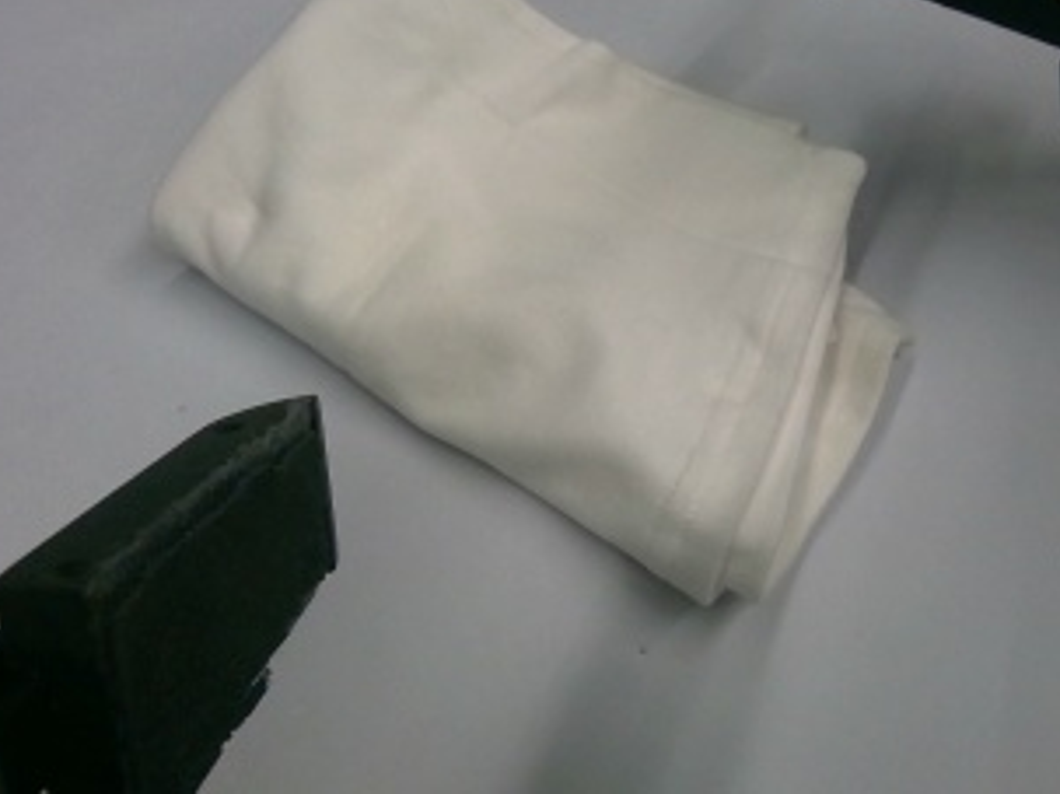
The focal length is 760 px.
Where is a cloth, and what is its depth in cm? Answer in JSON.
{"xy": [540, 288], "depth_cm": 19.6}
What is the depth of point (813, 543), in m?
0.20
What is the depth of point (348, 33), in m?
0.22
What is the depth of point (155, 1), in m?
0.29
